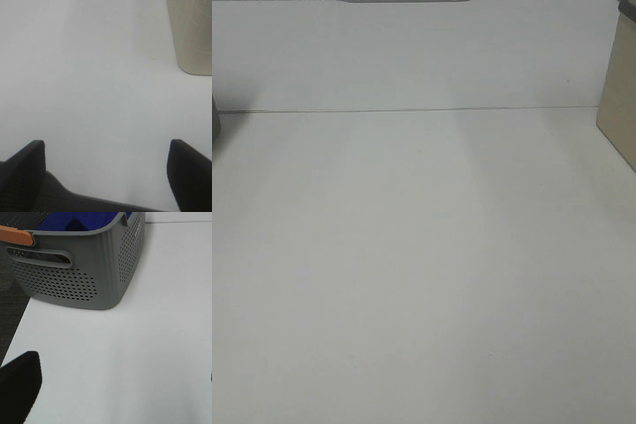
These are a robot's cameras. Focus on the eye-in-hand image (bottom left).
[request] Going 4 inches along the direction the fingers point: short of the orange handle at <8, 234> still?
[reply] yes
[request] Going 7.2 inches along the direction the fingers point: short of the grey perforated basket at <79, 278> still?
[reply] yes
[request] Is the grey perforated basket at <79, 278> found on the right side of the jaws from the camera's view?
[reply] no
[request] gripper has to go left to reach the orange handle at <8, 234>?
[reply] yes
